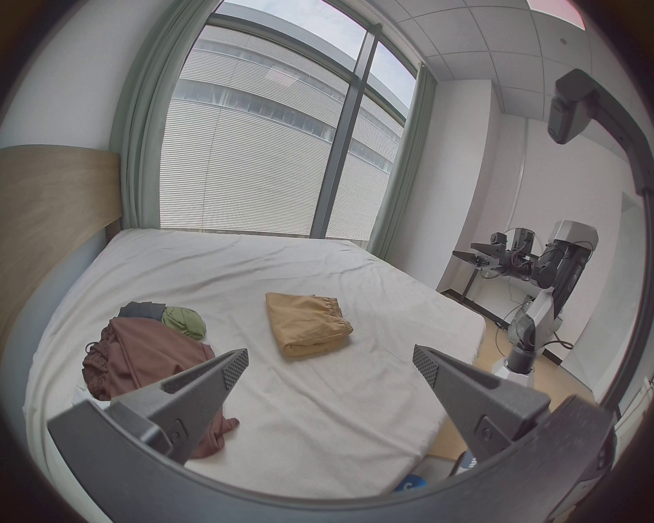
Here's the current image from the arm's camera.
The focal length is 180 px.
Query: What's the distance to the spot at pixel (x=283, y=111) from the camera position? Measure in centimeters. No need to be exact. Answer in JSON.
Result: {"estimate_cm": 111}
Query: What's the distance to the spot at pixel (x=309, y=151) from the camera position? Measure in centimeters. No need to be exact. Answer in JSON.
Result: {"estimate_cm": 139}
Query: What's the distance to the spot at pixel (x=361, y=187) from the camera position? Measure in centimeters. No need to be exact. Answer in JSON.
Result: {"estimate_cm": 178}
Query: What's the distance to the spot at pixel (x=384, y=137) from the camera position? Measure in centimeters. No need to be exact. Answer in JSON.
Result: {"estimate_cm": 169}
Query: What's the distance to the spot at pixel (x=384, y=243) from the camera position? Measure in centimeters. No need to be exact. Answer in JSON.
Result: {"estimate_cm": 214}
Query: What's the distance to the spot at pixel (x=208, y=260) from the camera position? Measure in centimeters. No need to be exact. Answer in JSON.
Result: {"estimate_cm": 73}
